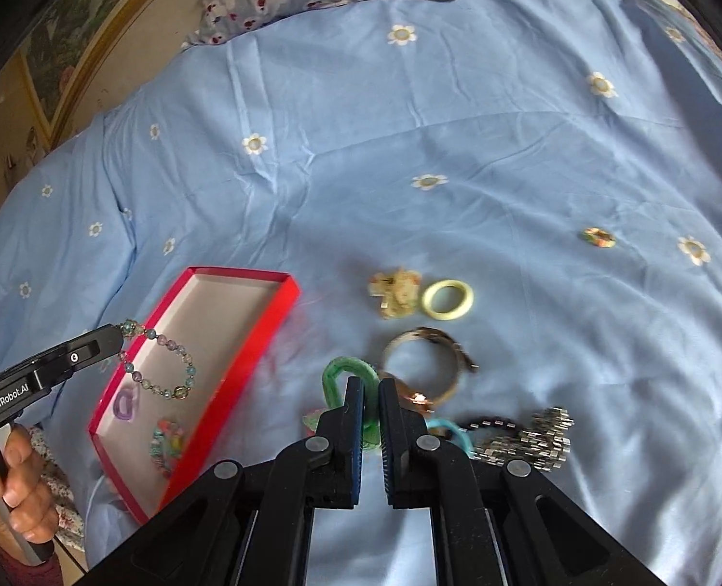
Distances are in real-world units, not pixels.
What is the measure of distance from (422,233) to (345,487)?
0.795 ft

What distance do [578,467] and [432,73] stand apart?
0.511 m

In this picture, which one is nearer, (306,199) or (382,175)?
(382,175)

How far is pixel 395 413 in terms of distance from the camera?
0.312ft

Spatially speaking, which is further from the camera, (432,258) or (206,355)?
(206,355)

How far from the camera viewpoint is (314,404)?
209 millimetres

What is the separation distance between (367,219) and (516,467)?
1.018ft

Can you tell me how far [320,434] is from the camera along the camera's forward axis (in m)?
0.087

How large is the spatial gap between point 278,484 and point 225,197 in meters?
0.573

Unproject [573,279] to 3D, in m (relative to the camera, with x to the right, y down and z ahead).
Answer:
(0.158, -0.013, 0.181)

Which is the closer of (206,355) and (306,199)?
(206,355)

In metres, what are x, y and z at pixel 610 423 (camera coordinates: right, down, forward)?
(0.147, 0.074, 0.115)

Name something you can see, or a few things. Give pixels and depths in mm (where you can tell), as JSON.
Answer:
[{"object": "gold brooch", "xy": [395, 292], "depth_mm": 230}, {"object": "chain bracelet", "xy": [530, 441]}, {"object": "yellow ring", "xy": [448, 299]}, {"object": "small gold ring", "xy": [599, 237]}, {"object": "blue ring", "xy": [451, 432]}, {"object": "box", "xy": [241, 273], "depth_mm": 332}]

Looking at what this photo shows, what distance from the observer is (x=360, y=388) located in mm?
112

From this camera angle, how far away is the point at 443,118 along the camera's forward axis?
37.6 centimetres

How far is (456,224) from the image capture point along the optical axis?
282 mm

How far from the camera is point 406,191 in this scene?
356 mm

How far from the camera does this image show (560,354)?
161mm
